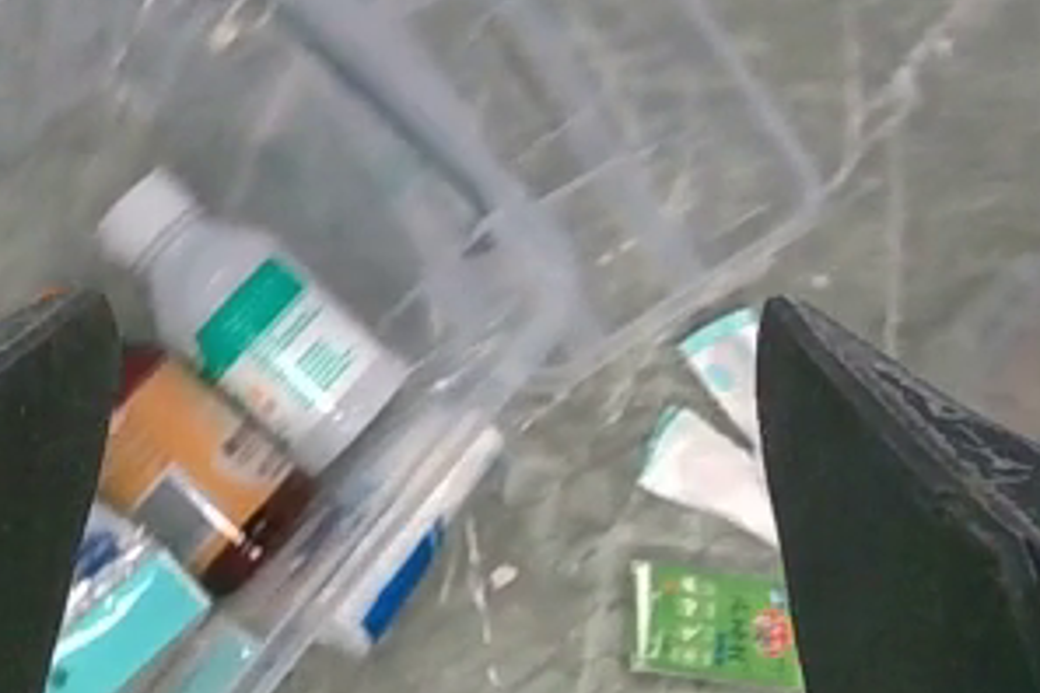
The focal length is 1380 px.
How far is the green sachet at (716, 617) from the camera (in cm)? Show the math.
Actual size ≈ 3.5 cm
Opposite edges: (709, 681), (723, 570)
Apparent size = √((723 - 709)² + (681 - 570)²) = 112 px
Depth = focal length × actual size / apparent size = 1380 × 3.5 / 112 = 43.1 cm
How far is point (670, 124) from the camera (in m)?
0.54
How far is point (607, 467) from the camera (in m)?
0.48
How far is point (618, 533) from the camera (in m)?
0.47
